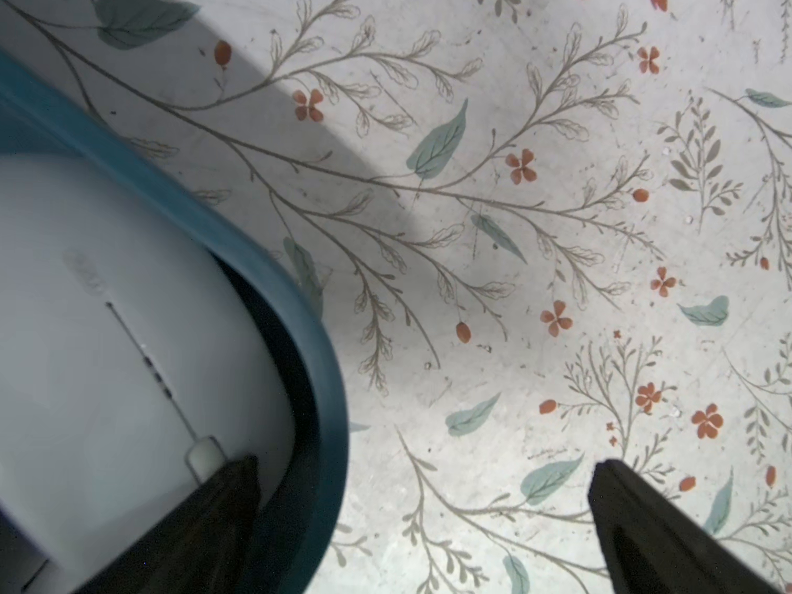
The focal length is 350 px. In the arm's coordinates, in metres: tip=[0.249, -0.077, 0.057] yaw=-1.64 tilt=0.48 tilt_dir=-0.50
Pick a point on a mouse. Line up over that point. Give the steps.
Mouse: at (79, 319)
Where the gripper would land: (394, 407)
Gap right in the picture ≈ -0.073 m
Gap up in the picture ≈ 0.044 m
Picture right, in the arm's axes = (cos(yaw), sin(yaw)) = (cos(-1.64), sin(-1.64)) = (-0.069, -0.998)
Picture up, in the arm's axes = (-sin(yaw), cos(yaw)) = (0.998, -0.069)
Move = gap right × picture right + gap up × picture up = -0.073 × (-0.069, -0.998) + 0.044 × (0.998, -0.069) = (0.049, 0.070) m
Target = tip + move = (0.249, -0.077) + (0.049, 0.070) = (0.298, -0.007) m
Length of the move = √(0.049² + 0.070²) = 0.085 m
Lined up already (within 0.02 m)? 0.085 ≥ 0.02, so no
